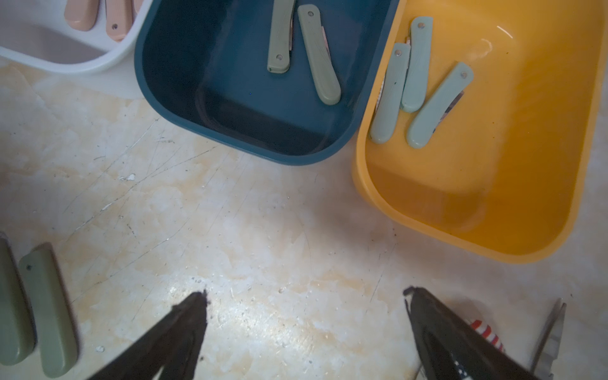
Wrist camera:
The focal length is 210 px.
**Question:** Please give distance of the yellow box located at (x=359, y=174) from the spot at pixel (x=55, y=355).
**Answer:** 28.1 cm

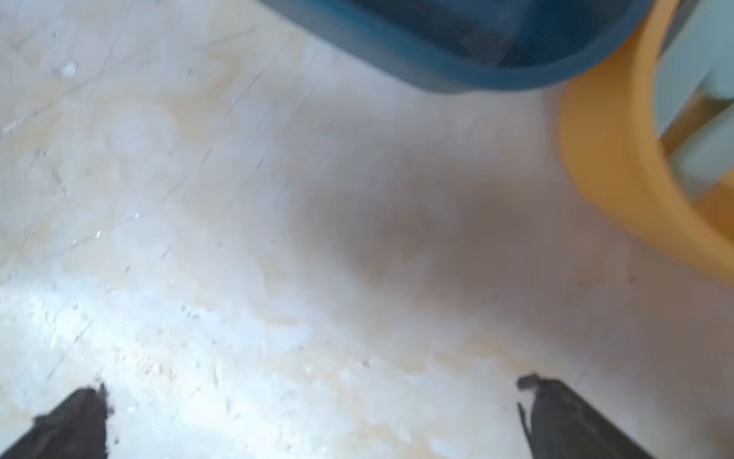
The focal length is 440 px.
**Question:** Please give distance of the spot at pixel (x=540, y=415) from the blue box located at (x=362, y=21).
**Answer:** 10.0 cm

